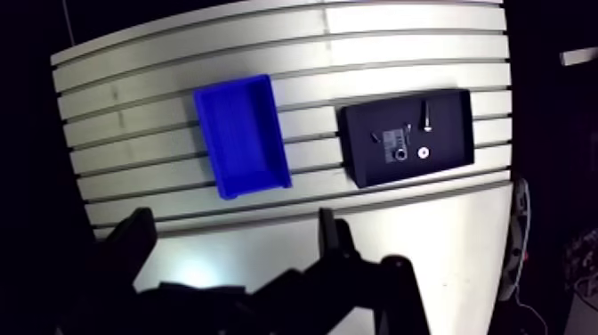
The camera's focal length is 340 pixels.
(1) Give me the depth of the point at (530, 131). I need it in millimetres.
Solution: 1498 millimetres
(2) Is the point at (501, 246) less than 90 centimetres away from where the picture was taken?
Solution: Yes
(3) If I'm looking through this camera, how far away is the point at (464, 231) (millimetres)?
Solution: 577 millimetres
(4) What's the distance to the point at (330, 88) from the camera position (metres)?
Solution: 0.500 metres
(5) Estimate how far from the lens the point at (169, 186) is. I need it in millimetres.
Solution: 539 millimetres
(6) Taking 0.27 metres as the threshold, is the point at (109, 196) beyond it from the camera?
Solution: Yes
